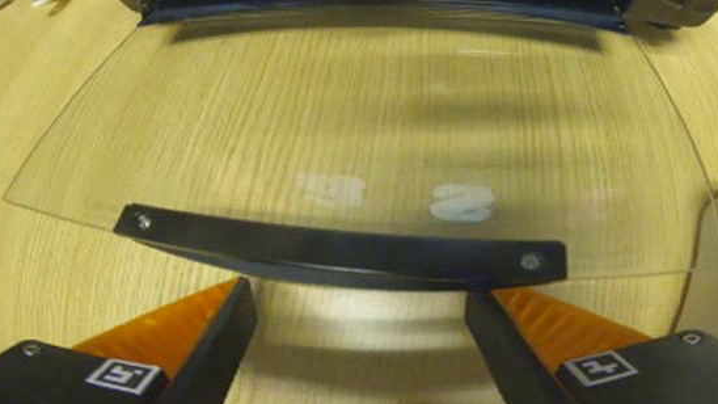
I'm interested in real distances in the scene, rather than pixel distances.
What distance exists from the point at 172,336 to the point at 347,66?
185 mm

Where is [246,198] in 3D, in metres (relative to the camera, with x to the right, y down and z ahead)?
(-0.056, -0.001, 0.211)

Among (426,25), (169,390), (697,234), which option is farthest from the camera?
(426,25)

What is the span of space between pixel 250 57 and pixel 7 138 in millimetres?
235

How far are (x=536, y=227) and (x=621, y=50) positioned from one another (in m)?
0.14

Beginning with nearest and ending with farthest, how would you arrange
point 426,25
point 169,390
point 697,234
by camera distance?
point 169,390
point 697,234
point 426,25

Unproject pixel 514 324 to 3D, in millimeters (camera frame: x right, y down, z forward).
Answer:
(44, 42, 115)

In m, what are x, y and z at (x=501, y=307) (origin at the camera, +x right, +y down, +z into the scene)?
(0.044, 0.039, 0.128)

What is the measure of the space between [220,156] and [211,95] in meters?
0.05

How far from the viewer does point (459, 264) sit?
0.14 m

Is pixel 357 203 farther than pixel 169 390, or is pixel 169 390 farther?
pixel 357 203

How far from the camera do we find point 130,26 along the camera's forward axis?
28.4cm

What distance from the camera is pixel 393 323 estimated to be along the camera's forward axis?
179 mm

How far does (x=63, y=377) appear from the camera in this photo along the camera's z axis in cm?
7.2

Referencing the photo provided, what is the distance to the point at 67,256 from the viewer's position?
214mm

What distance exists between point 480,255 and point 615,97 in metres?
0.14

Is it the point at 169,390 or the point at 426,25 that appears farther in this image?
the point at 426,25

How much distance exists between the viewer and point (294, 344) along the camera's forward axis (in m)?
0.18

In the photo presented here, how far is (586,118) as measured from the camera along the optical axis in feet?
0.65

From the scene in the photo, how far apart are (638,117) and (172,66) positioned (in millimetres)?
290

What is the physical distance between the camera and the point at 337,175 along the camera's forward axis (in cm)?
20.8

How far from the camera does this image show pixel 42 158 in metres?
0.25
